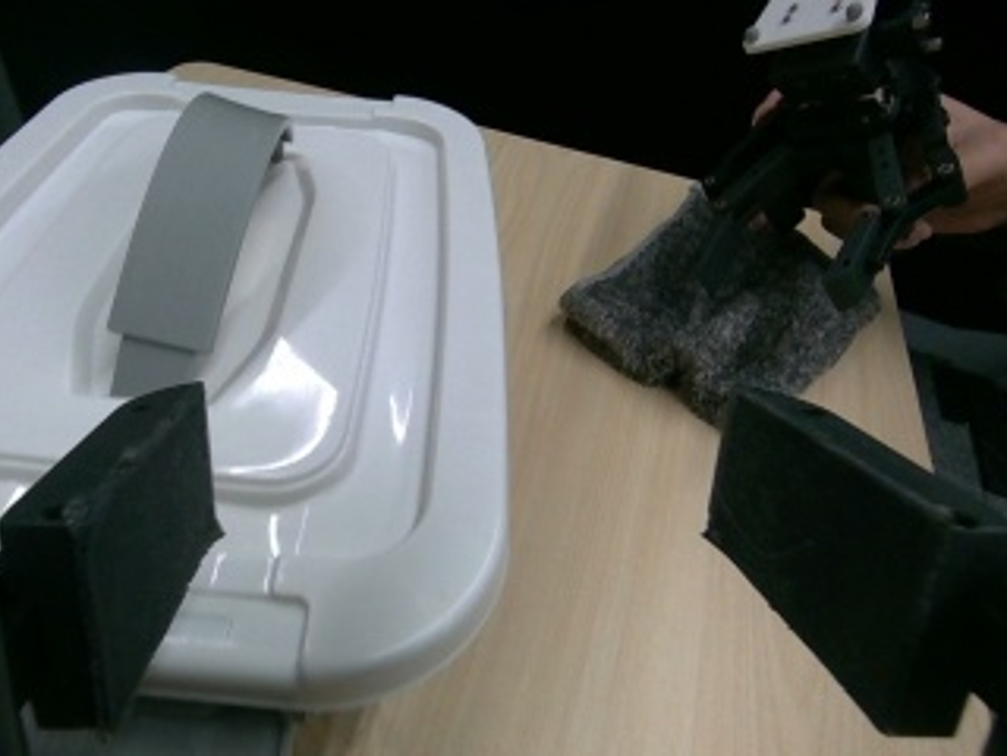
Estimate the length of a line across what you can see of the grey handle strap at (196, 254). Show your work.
Real size ≈ 2.5 cm
Edge pixels: (134, 231), (234, 269)
Size in the image = √((234 − 134)² + (269 − 231)²) = 107 px
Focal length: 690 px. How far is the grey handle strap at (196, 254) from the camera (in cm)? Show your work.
Depth = focal length × real size ÷ size in the image = 690 × 2.5 ÷ 107 = 16.1 cm
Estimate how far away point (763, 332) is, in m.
0.355
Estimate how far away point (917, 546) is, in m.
0.065
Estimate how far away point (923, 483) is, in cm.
6.8
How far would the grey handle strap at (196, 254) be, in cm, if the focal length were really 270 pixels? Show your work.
Depth = focal length × real size ÷ size in the image = 270 × 2.5 ÷ 107 = 6.3 cm
